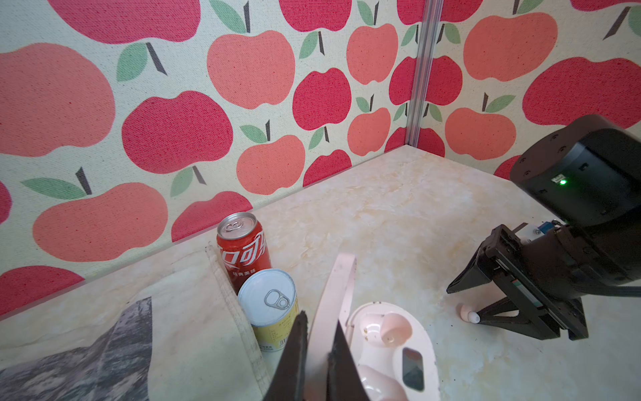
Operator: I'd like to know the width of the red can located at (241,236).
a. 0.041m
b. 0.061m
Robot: b
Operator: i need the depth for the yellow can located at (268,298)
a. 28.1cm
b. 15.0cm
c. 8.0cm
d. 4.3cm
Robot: a
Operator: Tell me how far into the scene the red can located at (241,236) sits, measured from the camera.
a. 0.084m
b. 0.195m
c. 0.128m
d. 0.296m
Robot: d
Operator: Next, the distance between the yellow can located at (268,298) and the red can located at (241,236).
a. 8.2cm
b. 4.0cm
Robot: a
